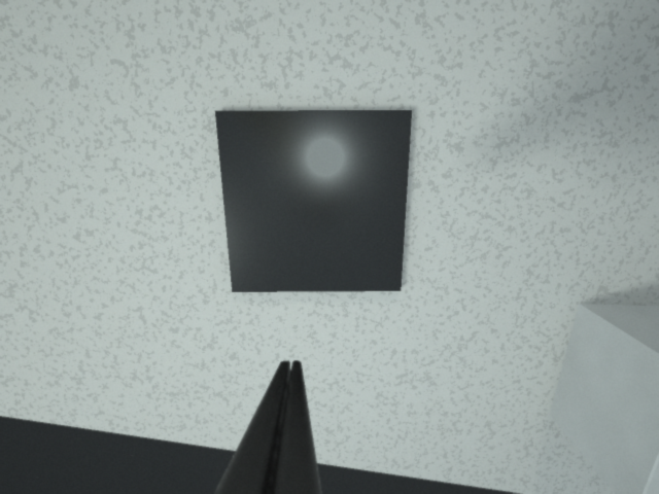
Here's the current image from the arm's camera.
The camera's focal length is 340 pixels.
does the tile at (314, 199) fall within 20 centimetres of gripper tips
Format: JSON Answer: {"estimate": true}
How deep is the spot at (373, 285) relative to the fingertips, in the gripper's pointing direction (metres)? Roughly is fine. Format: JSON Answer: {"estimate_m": 0.13}
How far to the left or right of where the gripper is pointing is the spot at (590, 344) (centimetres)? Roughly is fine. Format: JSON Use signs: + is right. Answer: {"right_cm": 18}
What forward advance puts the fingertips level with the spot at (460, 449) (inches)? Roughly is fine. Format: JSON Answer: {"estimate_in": 5}
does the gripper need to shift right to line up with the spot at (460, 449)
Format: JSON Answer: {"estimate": true}
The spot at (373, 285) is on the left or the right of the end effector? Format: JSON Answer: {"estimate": "right"}
